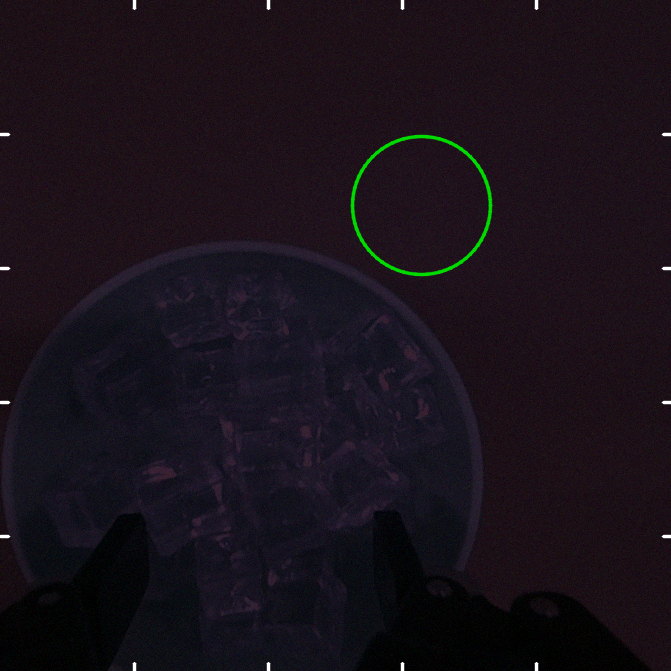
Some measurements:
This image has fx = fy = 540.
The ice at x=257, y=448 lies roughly 1.0 inches from the fingertips.
